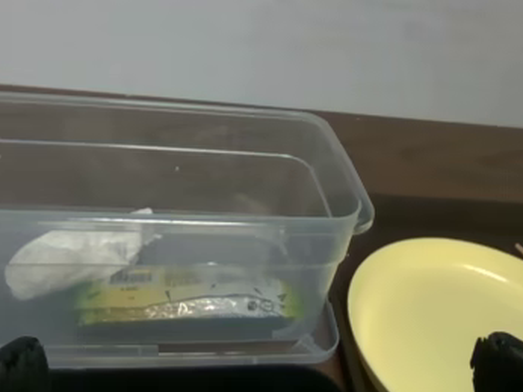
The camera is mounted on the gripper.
Pushing it away from the image centre, which direction does the white tissue go: left or right?
Answer: left
If the white tissue started tipping sideways toward the green-yellow wrapper, which side of the white tissue, left or right as the camera sees it, would need a brace?
Answer: right
